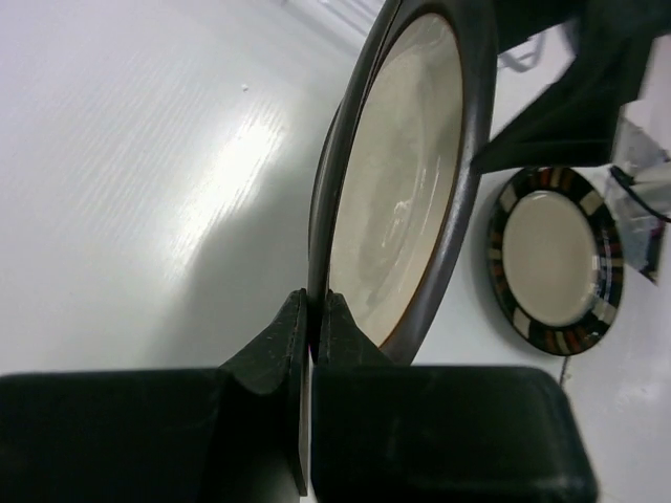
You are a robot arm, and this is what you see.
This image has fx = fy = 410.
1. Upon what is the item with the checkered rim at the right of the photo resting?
A white surface
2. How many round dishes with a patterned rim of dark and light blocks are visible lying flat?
There is one such dish lying flat.
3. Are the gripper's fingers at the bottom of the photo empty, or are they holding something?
Holding a plate
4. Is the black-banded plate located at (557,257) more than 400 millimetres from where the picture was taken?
yes
